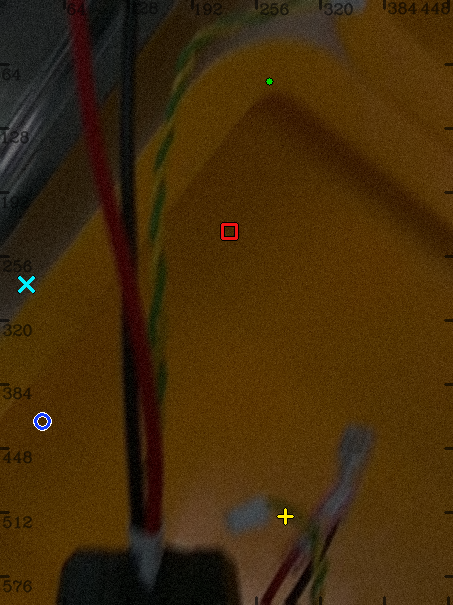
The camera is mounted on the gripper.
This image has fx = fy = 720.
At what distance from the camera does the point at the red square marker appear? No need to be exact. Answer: 0.27 metres.
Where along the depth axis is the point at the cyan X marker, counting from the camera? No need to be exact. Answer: 0.29 metres.
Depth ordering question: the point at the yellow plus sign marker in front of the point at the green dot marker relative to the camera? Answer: No.
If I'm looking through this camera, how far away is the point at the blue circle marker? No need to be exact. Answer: 0.31 metres.
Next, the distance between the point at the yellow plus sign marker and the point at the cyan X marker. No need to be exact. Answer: 0.15 metres.
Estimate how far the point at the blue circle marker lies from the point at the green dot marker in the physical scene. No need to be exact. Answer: 0.19 metres.
